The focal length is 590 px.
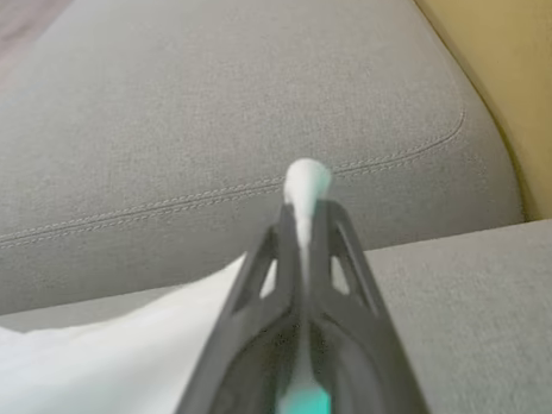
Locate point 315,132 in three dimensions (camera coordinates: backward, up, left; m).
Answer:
(-0.459, 0.059, -0.032)

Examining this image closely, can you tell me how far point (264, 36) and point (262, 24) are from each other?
0.036 metres

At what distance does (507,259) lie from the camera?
0.916 feet

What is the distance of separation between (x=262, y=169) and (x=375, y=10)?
281 millimetres

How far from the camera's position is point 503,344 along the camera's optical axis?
0.759 feet

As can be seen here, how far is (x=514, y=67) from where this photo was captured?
1.441 feet

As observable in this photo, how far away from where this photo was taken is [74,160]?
502 millimetres

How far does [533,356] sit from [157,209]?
0.307 meters

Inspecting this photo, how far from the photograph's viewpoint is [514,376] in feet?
0.713

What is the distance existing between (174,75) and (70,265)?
0.207 metres

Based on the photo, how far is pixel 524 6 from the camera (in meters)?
0.397

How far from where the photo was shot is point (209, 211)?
45.2cm

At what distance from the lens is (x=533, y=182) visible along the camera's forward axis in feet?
1.504

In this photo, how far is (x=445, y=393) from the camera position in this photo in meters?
0.218

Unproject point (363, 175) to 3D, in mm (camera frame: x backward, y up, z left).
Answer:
(-438, 24, -66)

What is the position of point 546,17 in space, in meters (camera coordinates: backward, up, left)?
(-0.372, 0.125, -0.178)
